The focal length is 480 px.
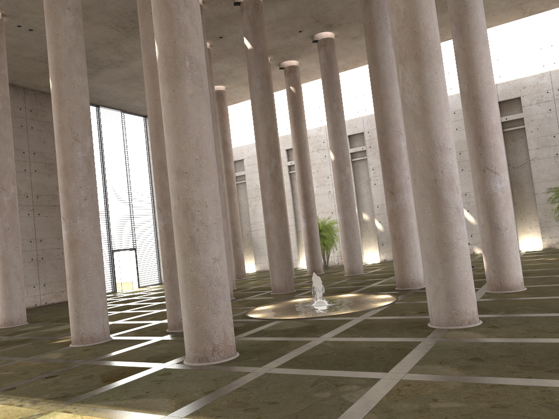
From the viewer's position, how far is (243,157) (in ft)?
103

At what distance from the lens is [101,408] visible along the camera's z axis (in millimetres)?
5759

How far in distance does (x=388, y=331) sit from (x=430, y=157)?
3037mm

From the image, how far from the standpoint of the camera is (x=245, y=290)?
18.9m

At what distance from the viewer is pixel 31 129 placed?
2337 cm

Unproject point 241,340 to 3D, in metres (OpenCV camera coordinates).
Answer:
(-0.70, 2.43, 8.98)

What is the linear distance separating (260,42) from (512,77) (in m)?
13.6

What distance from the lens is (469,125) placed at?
11.6 meters

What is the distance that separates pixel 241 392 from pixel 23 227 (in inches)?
795

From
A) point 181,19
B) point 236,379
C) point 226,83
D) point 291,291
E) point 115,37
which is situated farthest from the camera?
point 226,83

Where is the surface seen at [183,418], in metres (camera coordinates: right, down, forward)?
(-1.00, 2.20, 5.08)

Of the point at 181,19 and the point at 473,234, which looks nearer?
the point at 181,19

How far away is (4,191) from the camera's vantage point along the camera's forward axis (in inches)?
620

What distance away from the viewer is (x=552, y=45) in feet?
74.0

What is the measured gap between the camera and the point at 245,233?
104 ft

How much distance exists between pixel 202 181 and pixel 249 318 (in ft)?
16.2

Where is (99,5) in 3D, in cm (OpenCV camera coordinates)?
(-620, -703, 1664)

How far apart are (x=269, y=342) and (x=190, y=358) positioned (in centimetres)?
157

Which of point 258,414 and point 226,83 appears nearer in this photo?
point 258,414

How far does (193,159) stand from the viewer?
760 cm

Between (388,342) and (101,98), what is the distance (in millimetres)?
23264

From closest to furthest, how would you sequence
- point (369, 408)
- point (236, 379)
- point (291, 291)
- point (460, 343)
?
point (369, 408)
point (236, 379)
point (460, 343)
point (291, 291)

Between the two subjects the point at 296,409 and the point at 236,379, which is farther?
the point at 236,379
